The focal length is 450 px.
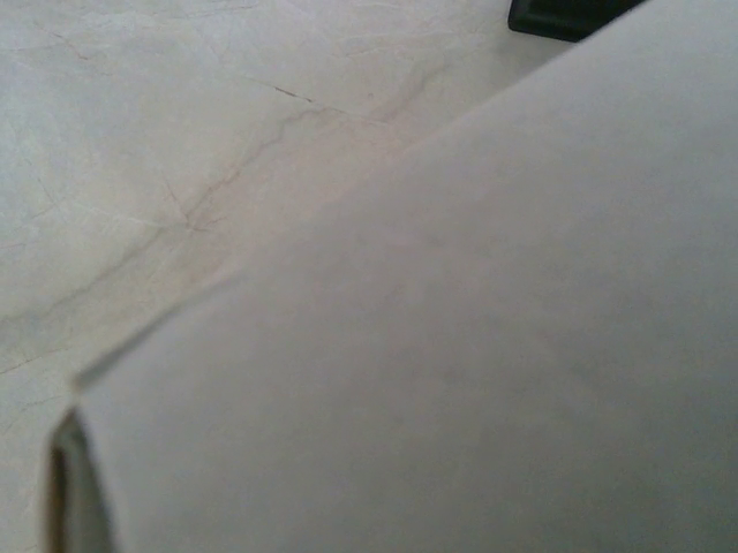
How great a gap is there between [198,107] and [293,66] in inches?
1.69

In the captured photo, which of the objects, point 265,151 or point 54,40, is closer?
point 265,151

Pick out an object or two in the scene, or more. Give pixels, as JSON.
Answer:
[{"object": "cardboard", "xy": [484, 347]}]

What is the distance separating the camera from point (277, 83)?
0.187 meters

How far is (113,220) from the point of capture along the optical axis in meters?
0.167

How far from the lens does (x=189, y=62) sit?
192mm

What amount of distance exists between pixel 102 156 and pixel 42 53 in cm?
6.5

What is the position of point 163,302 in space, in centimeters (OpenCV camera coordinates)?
(-6.9, 0.8, 15.6)

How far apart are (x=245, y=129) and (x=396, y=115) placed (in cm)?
6.0

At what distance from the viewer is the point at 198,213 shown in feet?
0.550

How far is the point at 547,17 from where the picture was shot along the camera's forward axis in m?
0.187

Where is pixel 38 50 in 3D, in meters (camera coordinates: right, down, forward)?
(-0.142, -0.100, 0.196)

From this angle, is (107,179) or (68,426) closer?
(68,426)

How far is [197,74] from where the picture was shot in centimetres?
19.0

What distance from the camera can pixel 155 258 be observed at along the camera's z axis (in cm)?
16.2

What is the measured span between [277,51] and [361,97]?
0.145 ft

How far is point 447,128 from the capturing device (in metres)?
0.175
